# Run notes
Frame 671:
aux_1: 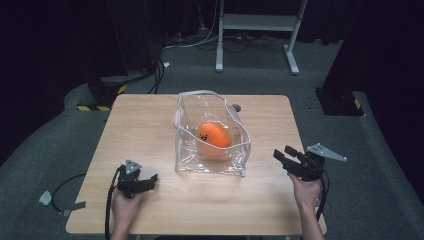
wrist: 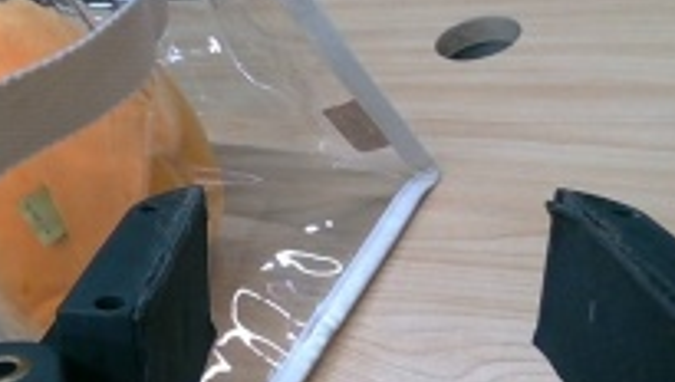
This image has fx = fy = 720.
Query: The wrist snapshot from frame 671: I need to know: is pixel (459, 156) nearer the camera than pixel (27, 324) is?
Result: No
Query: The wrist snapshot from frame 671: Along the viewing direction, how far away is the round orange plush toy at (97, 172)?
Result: Approx. 9.6 inches
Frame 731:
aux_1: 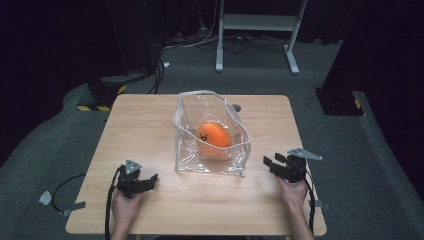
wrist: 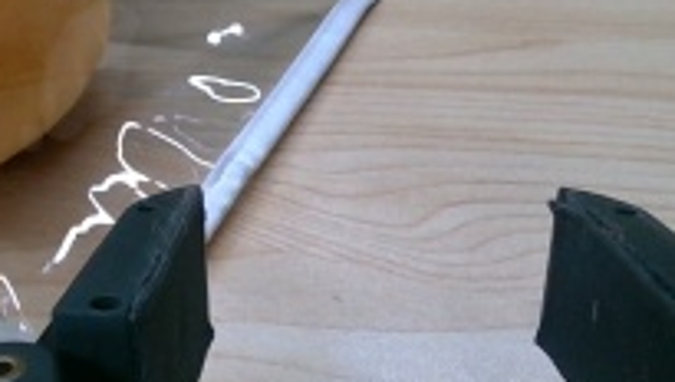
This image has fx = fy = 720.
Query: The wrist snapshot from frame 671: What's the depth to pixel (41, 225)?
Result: Approx. 9.4 inches
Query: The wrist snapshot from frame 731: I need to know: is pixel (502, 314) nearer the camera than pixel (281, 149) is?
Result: Yes
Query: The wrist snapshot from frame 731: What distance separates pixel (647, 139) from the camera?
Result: Approx. 7.6 inches
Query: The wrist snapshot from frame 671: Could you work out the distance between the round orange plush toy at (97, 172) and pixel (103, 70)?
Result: Approx. 2.5 inches
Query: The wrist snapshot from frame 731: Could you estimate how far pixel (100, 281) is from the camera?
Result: Approx. 3.1 inches
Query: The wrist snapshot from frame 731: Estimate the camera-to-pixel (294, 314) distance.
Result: Approx. 7.2 inches
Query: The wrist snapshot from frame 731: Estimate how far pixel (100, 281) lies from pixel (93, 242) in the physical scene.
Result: Approx. 5.7 inches
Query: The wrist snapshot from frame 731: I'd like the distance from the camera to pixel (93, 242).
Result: Approx. 8.4 inches
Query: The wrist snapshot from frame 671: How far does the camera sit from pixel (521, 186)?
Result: Approx. 12.5 inches
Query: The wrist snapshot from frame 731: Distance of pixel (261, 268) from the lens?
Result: Approx. 7.7 inches
